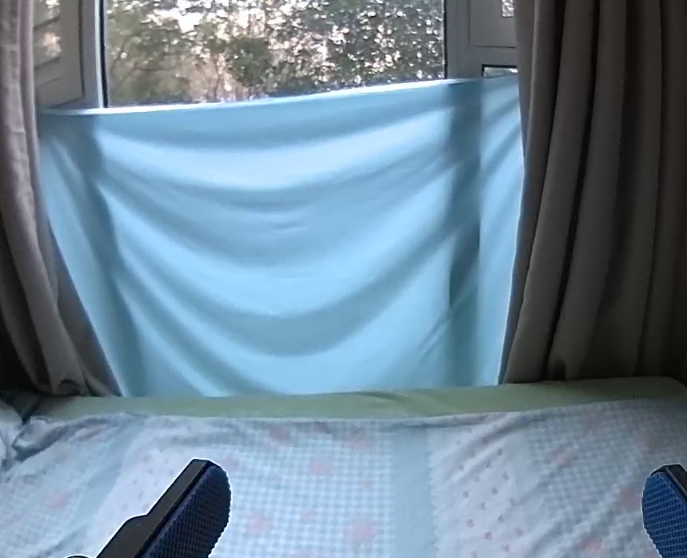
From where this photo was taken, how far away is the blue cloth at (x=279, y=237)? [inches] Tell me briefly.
45.9 inches or so.
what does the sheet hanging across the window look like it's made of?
It looks like a thin, soft woven fabric, maybe cotton or a polyester blend.
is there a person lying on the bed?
No, nobody is lying on the bed.
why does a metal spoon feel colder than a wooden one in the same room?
Metal conducts heat away from your hand faster than wood does, so it feels colder at the same temperature.
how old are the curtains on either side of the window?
The photo can't tell me how old the curtains are.
